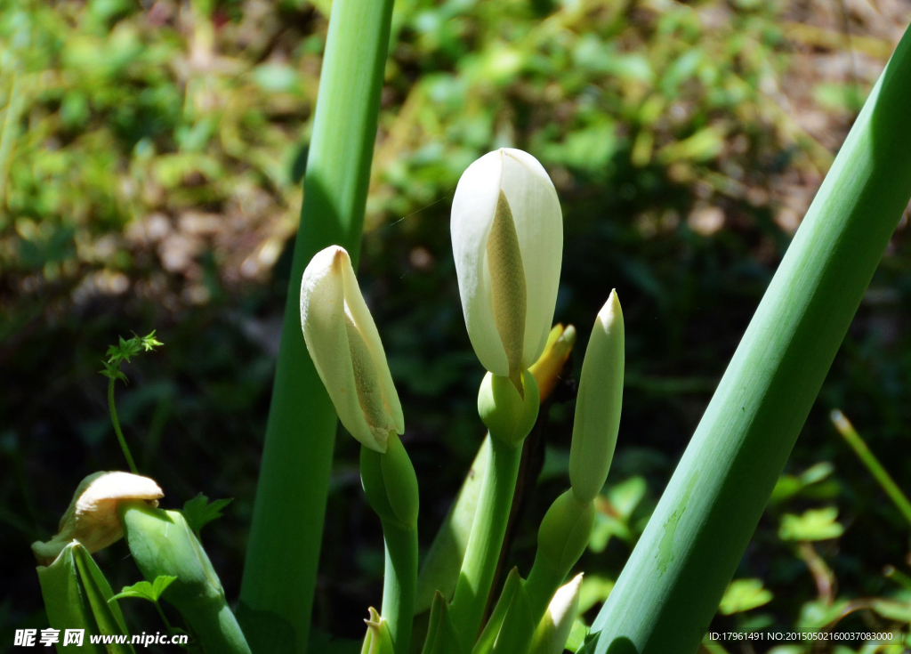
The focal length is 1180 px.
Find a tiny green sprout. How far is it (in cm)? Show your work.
Location: (116, 374)
Edges: (129, 339), (131, 472)
Size in the image = sqrt((131 - 129)^2 + (472 - 339)^2) = 133 px
True size: about 5.8 cm
Depth = focal length * true size / size in the image = 1180 * 5.8 / 133 = 51.5 cm
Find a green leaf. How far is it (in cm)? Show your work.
Location: (453, 537)
Edges: (422, 612), (489, 437)
Size in the image = sqrt((489 - 422)^2 + (612 - 437)^2) = 187 px
True size: about 10.0 cm
Depth = focal length * true size / size in the image = 1180 * 10.0 / 187 = 63.1 cm
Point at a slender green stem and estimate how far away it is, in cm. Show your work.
Location: (118, 427)
Edges: (108, 380), (134, 473)
Size in the image = sqrt((134 - 108)^2 + (473 - 380)^2) = 97 px
True size: about 4.4 cm
Depth = focal length * true size / size in the image = 1180 * 4.4 / 97 = 53.5 cm
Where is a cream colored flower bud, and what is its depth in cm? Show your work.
Location: (506, 259)
Edges: (504, 148), (519, 390)
Size in the image = sqrt((519 - 504)^2 + (390 - 148)^2) = 242 px
True size: about 10.1 cm
Depth = focal length * true size / size in the image = 1180 * 10.1 / 242 = 49.2 cm
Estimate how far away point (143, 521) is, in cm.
50.5
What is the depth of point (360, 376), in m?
0.50
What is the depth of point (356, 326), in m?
0.49
